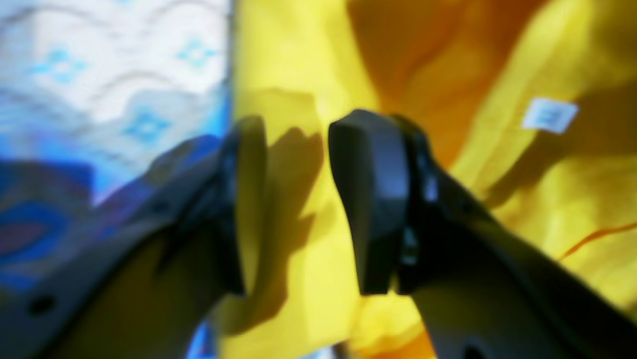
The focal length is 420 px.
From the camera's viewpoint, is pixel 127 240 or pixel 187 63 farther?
pixel 187 63

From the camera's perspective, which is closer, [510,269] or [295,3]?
[510,269]

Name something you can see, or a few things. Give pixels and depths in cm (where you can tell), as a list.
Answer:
- small white rectangular label (549,115)
- T-shirt (300,26): 13.9 cm

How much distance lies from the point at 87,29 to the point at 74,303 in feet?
0.30

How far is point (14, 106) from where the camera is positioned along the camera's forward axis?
0.12m

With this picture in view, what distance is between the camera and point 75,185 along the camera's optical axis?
12.5 cm

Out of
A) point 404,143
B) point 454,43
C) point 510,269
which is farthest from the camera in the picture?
point 454,43

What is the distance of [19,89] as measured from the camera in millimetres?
116

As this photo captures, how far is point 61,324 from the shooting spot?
0.189 feet

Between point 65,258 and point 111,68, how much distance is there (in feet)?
0.19

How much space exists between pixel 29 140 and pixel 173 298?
7.3 centimetres

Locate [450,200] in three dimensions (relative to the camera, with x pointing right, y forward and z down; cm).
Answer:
(2.7, 8.5, 0.4)

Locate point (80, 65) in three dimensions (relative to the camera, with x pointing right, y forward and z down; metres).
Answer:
(-0.069, 0.123, -0.033)

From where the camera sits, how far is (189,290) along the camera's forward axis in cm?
8.8

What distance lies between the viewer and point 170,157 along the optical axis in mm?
138

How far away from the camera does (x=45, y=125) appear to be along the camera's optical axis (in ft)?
0.39

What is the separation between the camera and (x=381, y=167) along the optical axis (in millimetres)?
87

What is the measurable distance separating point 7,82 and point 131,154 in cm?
3.7
